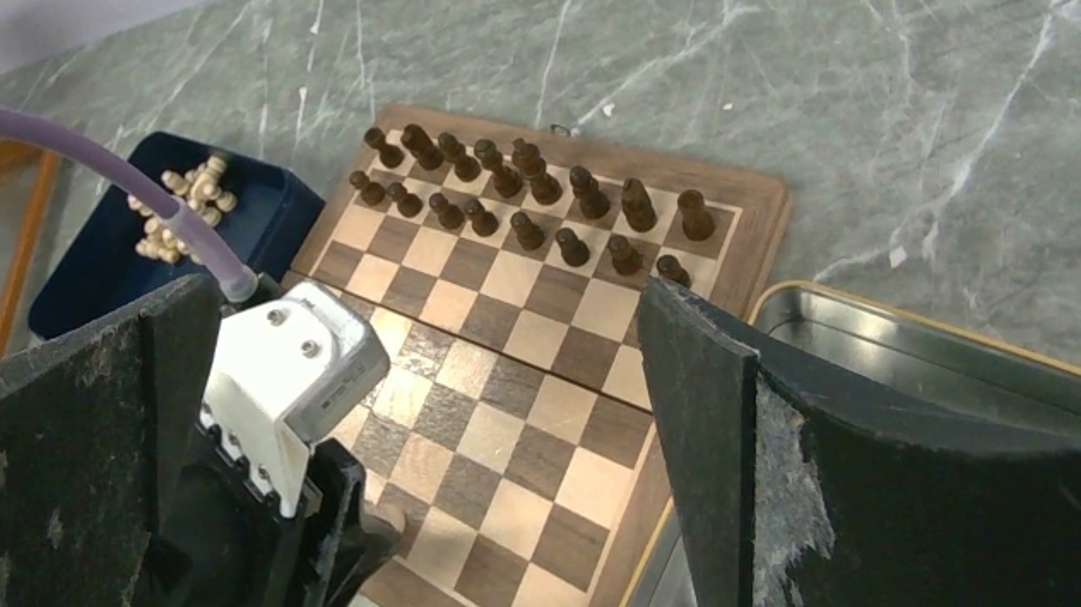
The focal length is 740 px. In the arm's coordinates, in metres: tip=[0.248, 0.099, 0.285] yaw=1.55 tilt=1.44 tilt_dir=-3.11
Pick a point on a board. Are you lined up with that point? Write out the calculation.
Board: at (503, 424)
Going straight down, the gripper lands at: (674, 520)
Error right in the picture ≈ -0.078 m
Error up in the picture ≈ 0.050 m
Picture right, in the arm's axes = (cos(yaw), sin(yaw)) = (cos(1.55), sin(1.55)) = (0.021, 1.000)
Picture up, in the arm's axes = (-sin(yaw), cos(yaw)) = (-1.000, 0.021)
Move = error right × picture right + error up × picture up = -0.078 × (0.021, 1.000) + 0.050 × (-1.000, 0.021) = (-0.052, -0.077) m
Target = tip + move = (0.248, 0.099) + (-0.052, -0.077) = (0.196, 0.022) m
Distance to move = √((-0.052)² + (-0.077)²) = 0.093 m
Lined up (within 0.02 m)? 0.093 ≥ 0.02, so no
